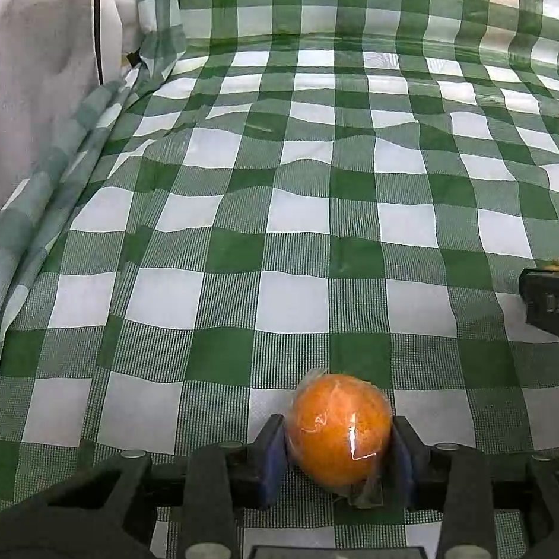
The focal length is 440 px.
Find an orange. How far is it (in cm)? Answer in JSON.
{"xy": [340, 420], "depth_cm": 13.2}
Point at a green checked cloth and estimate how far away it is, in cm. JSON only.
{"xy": [357, 125], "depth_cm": 29.7}
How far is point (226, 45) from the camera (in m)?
0.37
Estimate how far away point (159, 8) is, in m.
0.29
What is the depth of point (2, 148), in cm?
18.2
